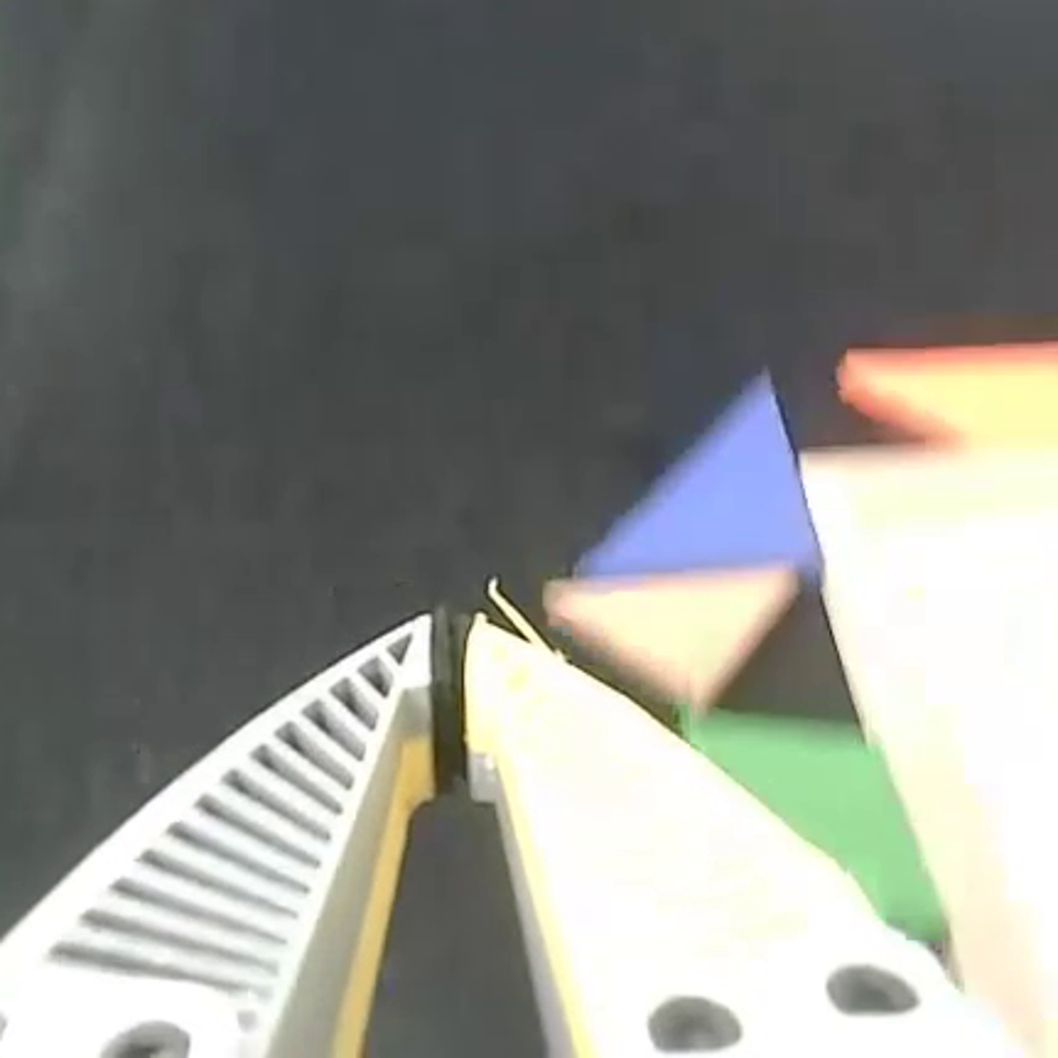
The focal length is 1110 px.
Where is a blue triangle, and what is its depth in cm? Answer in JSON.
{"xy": [725, 506], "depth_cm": 21.6}
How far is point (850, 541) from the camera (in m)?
0.210
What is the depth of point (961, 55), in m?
0.320
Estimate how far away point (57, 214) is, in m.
0.276
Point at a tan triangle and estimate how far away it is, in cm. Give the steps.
Position in the image: (683, 629)
Opposite edges: (669, 575), (678, 698)
Span in the image = √((678 − 669)² + (698 − 575)²) = 123 px
Actual span ≈ 2.2 cm
Depth = focal length × actual span ÷ span in the image = 1110 × 2.2 ÷ 123 = 19.9 cm
